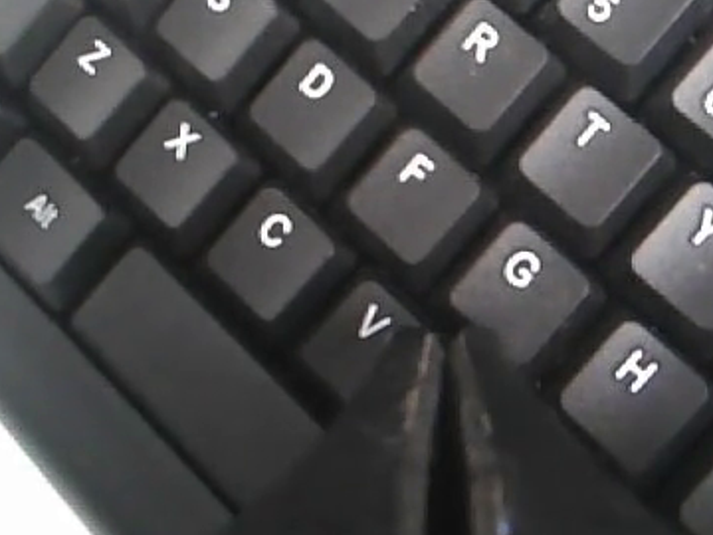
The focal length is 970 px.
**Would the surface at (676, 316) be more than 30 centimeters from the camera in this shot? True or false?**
False

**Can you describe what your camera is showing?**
I see a close-up, tilted view of a keyboard with white letters on its keys, with the dark tips of a gripper reaching in from the bottom.

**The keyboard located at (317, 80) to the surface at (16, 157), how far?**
Taking depth into account, the keyboard located at (317, 80) and the surface at (16, 157) are 4.8 centimeters apart.

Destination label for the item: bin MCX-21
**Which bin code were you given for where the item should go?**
The item should go to bin MCX-21.

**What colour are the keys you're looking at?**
The keys are black or dark grey.

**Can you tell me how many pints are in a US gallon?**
There are 8 US pints in a US gallon.

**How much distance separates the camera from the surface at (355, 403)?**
From the viewpoint of this photo, the surface at (355, 403) is 9.7 centimeters away.

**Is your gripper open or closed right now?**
Nearly closed, with a narrow gap.

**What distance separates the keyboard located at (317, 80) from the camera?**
In camera coordinates, the keyboard located at (317, 80) has a depth of 13.4 centimeters.

